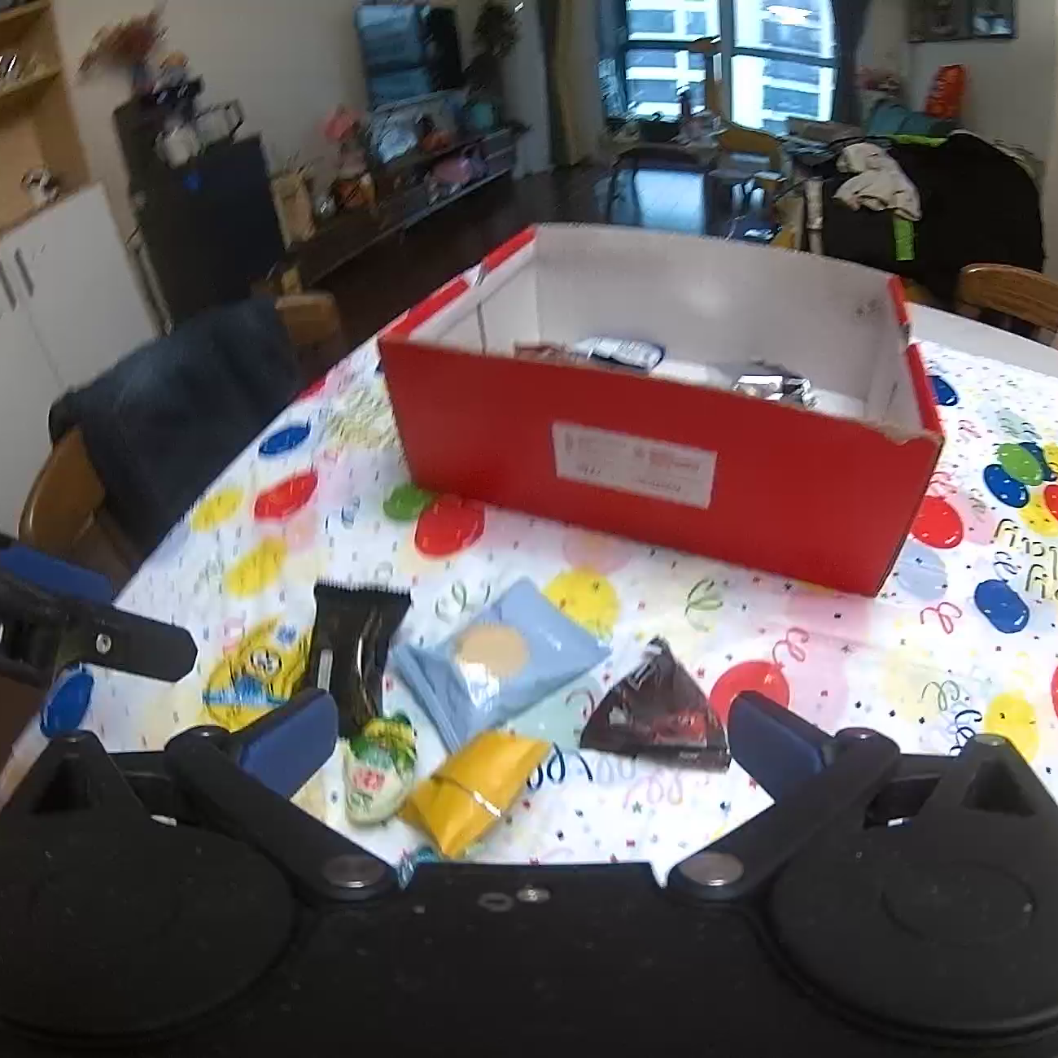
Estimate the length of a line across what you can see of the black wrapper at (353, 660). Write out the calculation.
True span ≈ 3.7 cm
Edges: (307, 655), (386, 665)
Span in the image = √((386 − 307)² + (665 − 655)²) = 80 px
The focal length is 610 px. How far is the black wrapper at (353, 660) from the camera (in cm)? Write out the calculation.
Distance from the camera = focal length × true span / span in the image = 610 × 3.7 / 80 = 28.2 cm
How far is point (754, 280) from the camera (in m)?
0.390
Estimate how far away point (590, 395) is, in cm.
26.8
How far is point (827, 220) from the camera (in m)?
1.538
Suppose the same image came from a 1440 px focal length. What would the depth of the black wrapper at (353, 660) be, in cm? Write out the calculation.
Distance from the camera = focal length × true span / span in the image = 1440 × 3.7 / 80 = 66.6 cm
